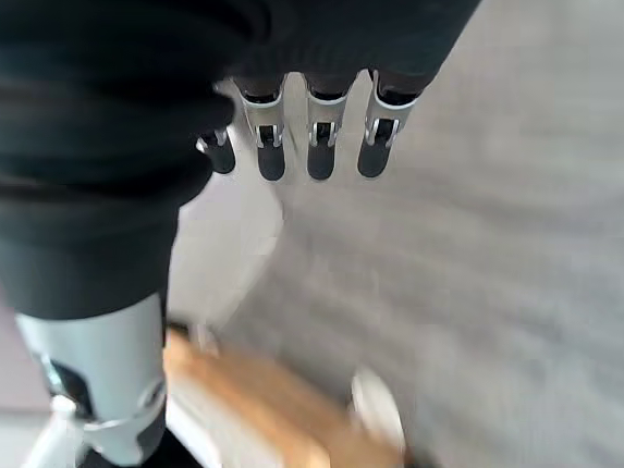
Prompt: From where the camera is, is pixel (x=602, y=421) the more distant one compared to pixel (x=402, y=46)? Reply YES or NO.
Response: YES

Prompt: From where the camera is, is pixel (x=379, y=360) the more distant one compared to pixel (x=357, y=36)? Reply YES or NO.
Response: YES

Prompt: From where the camera is, is pixel (x=207, y=162) the more distant one compared to pixel (x=243, y=290)? Reply YES or NO.
Response: NO

Prompt: What distance separates pixel (x=53, y=303) from the camera, in centimeters?
Response: 5.4 centimetres

